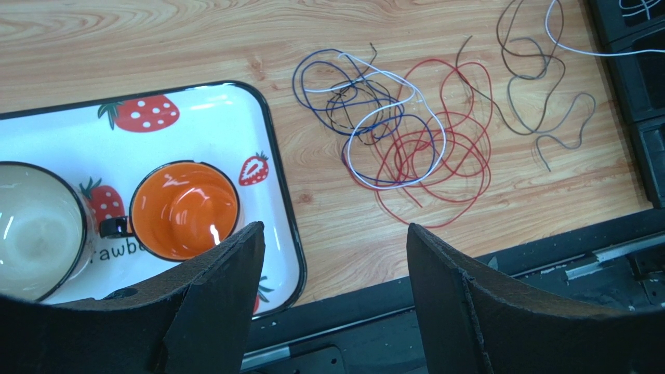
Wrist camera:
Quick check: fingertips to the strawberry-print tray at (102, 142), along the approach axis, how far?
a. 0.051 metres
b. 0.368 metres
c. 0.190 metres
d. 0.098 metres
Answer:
c.
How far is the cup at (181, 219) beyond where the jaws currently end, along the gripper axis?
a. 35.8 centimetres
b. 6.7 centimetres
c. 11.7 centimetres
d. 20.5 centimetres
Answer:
c.
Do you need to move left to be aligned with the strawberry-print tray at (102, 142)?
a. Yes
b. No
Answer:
a.
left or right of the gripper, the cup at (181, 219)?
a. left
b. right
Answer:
a.
